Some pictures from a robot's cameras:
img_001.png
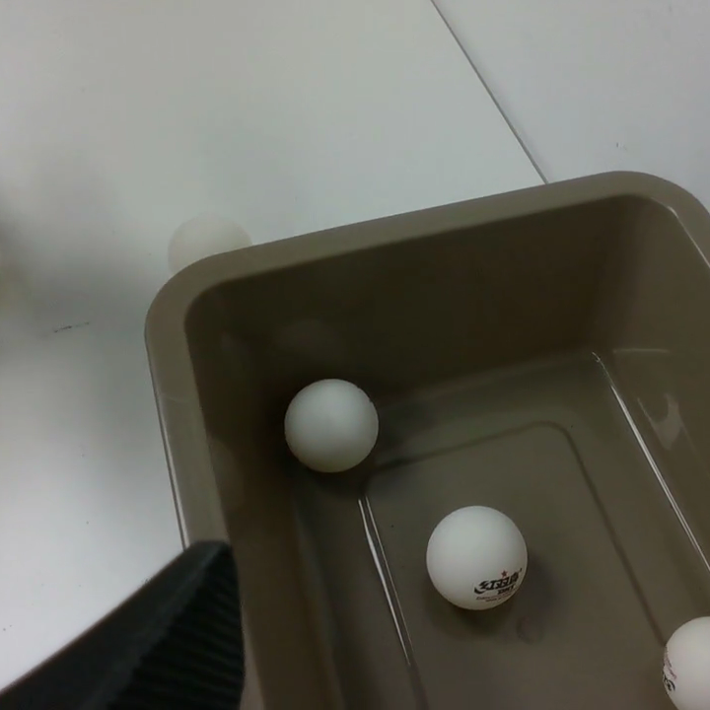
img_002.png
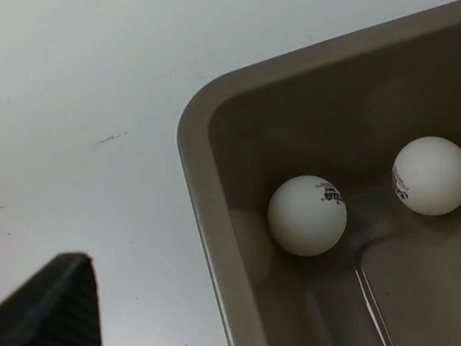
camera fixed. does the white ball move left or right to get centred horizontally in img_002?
left
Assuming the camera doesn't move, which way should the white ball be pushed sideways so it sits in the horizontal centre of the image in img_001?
left
